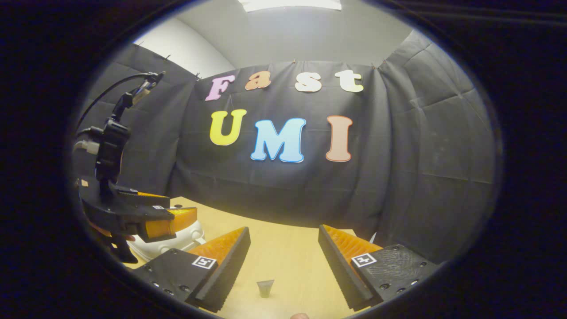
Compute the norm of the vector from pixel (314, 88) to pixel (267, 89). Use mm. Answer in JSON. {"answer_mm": 305}
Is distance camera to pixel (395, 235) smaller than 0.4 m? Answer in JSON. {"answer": false}
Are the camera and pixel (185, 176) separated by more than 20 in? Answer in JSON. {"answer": true}
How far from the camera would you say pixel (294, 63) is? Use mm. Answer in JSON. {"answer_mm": 777}
